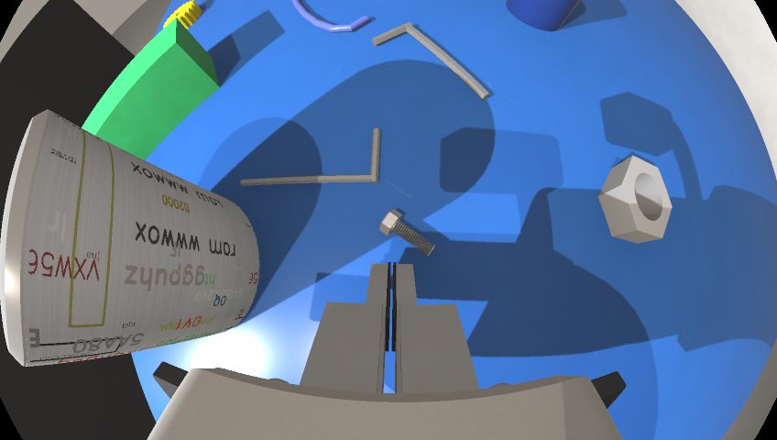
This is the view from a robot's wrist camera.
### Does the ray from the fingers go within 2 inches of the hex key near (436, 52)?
No

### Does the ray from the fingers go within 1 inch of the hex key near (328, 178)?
No

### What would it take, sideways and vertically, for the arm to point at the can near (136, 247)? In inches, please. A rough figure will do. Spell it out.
Three inches to the left / one inch up

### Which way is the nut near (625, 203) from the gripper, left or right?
Right

